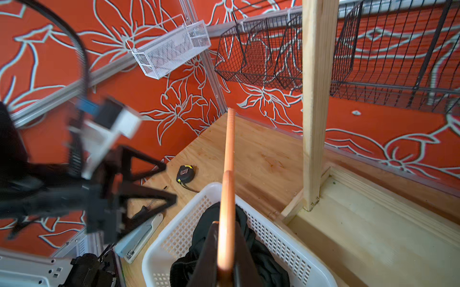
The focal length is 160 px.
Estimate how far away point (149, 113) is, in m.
0.71
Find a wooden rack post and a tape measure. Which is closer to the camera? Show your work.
Wooden rack post: at (316, 99), depth ≈ 23.6 cm
Tape measure: at (185, 173), depth ≈ 66.2 cm
Compare the depths: 23.6 < 66.2
Answer: wooden rack post
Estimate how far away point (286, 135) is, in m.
0.66
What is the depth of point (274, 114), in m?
0.71
